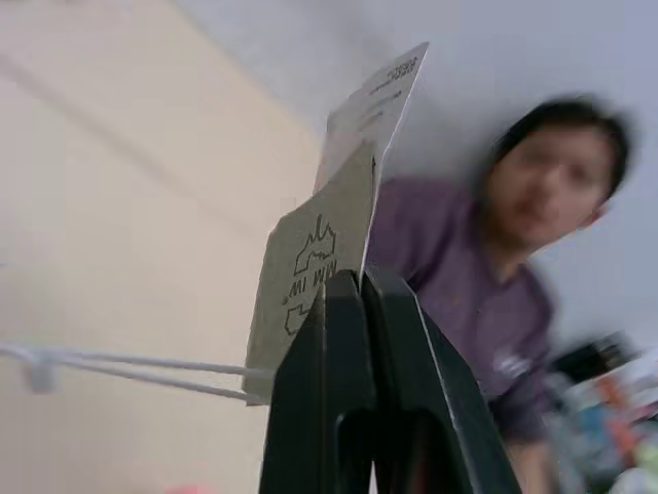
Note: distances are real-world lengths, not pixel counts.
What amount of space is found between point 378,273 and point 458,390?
0.106 ft

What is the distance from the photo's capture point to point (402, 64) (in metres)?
0.136

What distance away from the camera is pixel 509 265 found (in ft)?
2.521

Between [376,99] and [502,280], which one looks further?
[502,280]

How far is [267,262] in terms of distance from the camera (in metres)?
0.163

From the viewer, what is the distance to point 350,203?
12.1 cm

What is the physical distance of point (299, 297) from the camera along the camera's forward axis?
0.128 m

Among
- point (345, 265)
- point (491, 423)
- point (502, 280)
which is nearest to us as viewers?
point (491, 423)

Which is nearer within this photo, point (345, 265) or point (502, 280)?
point (345, 265)

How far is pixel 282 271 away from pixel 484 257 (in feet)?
2.248

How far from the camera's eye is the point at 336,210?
127 mm

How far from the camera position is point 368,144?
126 mm

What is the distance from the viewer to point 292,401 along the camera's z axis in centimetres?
6.0

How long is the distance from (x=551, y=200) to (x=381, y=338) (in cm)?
70.0

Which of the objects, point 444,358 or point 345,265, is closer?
point 444,358

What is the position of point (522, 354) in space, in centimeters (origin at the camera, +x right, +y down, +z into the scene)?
(38.6, 20.9, 78.1)

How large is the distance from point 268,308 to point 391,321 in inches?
3.28

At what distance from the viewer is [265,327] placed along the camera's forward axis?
5.60 inches

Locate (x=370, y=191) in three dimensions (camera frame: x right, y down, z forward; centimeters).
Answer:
(1.3, -1.5, 11.2)

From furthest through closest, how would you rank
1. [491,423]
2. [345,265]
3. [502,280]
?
1. [502,280]
2. [345,265]
3. [491,423]

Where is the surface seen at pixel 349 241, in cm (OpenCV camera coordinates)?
(0.7, -0.1, 11.3)

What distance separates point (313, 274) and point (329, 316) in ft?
0.179
